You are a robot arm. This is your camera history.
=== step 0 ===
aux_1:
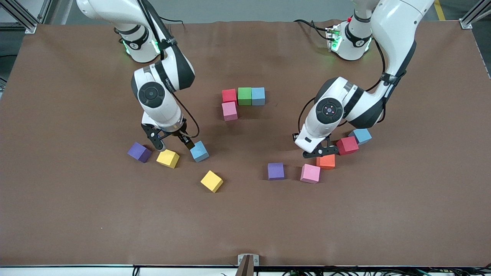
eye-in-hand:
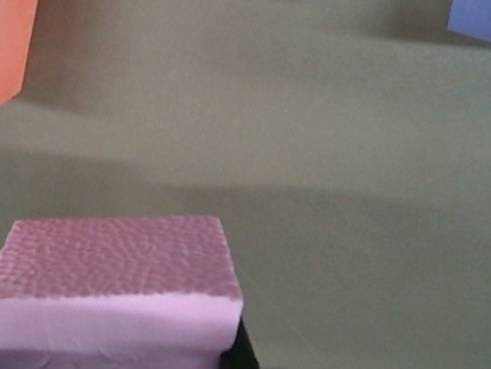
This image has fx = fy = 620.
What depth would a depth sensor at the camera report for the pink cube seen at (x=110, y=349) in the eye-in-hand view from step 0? Its depth is about 13.1 cm.
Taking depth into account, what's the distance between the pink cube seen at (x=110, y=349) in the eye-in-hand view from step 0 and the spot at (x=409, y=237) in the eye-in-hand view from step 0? roughly 16.4 cm
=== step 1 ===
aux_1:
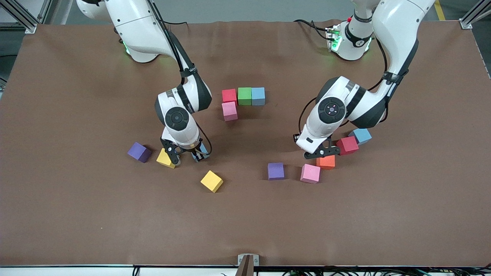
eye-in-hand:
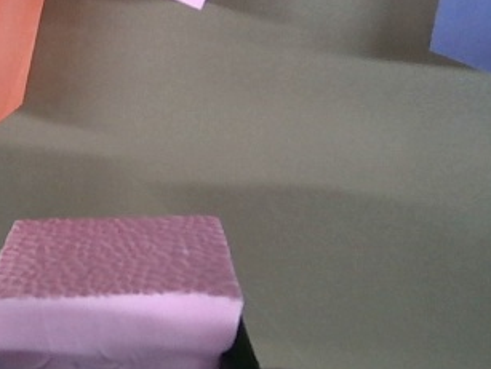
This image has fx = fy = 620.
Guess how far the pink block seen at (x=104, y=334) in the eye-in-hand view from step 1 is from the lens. That's 13.1 cm.
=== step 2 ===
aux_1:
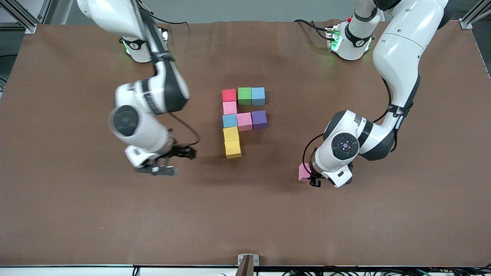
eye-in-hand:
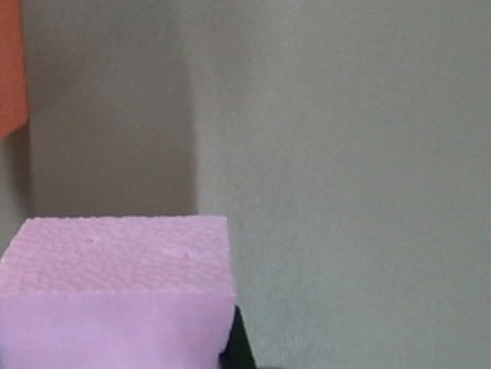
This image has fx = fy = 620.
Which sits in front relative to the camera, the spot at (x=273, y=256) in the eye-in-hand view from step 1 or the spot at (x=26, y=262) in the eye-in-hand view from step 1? The spot at (x=26, y=262) in the eye-in-hand view from step 1 sits closer.
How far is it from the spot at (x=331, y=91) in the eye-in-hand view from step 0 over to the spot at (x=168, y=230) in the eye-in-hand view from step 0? It's about 10.6 cm.
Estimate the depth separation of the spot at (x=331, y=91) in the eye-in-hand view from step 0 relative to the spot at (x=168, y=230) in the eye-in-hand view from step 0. 7.8 cm more distance.
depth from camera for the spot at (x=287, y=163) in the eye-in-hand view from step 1 It's roughly 26.0 cm from the lens.
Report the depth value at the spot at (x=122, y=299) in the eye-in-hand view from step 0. 12.8 cm or so.
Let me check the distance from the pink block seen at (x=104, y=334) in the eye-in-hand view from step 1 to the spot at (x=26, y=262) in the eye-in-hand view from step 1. Approximately 2.7 cm.
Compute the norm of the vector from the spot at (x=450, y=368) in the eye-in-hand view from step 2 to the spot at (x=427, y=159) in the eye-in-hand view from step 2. 8.6 cm
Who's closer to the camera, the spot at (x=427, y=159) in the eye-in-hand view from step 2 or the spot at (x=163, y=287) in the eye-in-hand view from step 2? The nearer one is the spot at (x=163, y=287) in the eye-in-hand view from step 2.
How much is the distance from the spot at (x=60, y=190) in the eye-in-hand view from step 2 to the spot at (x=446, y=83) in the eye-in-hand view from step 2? About 14.9 cm, straight-line.
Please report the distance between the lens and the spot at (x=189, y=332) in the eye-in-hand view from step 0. Close to 13.3 cm.
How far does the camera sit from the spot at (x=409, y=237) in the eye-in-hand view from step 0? Approximately 26.4 cm.
